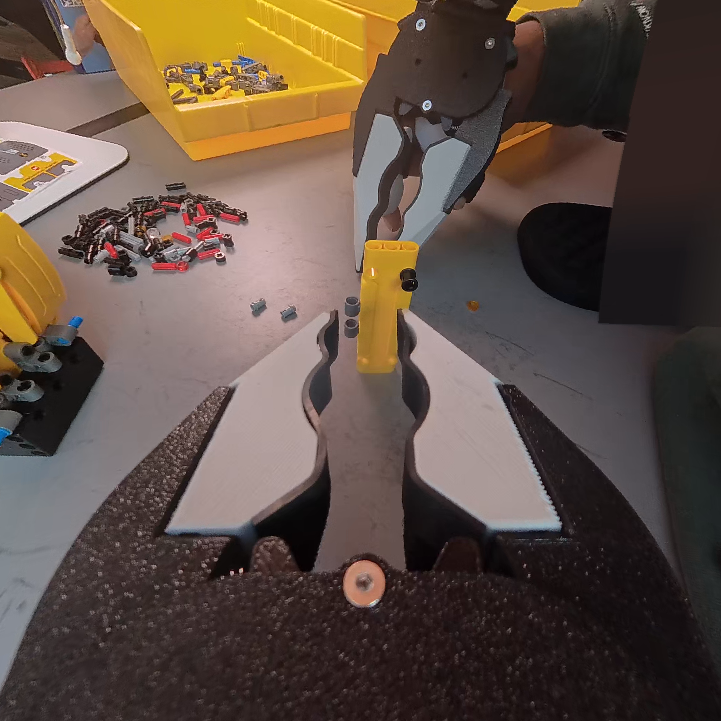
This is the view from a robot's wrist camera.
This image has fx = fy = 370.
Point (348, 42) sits 0.381 m from the camera.
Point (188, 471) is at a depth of 0.075 m.
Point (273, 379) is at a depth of 0.099 m.
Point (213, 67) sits 0.525 m from the camera.
